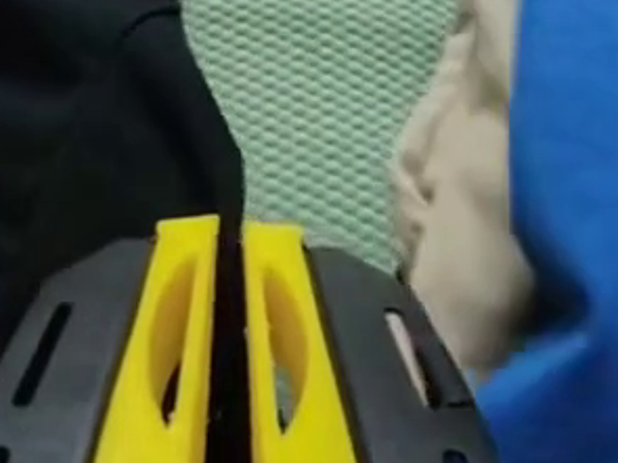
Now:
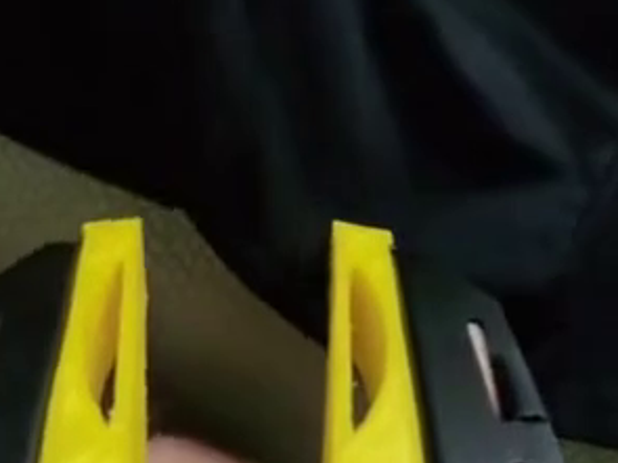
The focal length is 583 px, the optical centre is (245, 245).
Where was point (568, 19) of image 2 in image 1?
out of view
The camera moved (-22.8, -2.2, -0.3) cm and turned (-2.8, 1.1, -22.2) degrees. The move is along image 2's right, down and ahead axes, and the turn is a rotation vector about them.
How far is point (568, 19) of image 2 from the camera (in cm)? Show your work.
Match in image 1: out of view, so can't triangulate
Depth by eye ~ 23.3 cm
